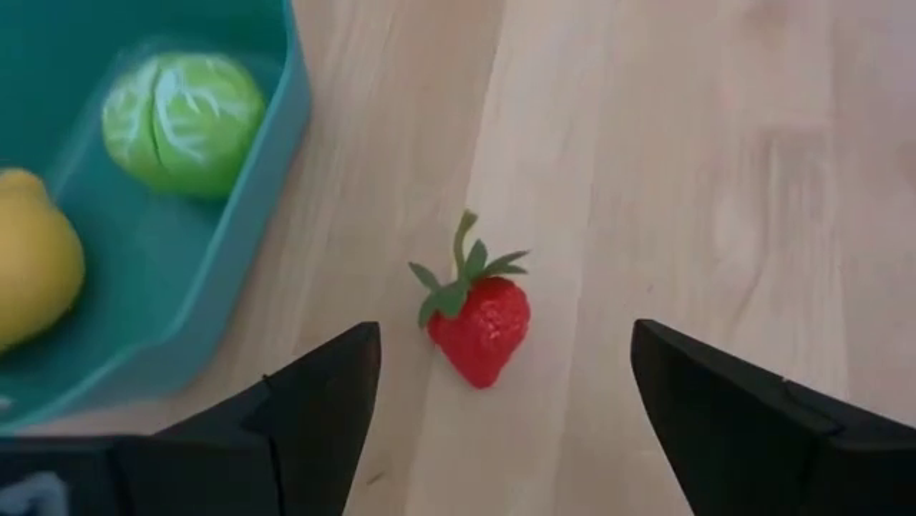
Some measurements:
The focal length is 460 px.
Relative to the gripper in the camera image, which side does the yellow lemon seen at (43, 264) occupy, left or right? Left.
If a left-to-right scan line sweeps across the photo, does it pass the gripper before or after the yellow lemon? After.
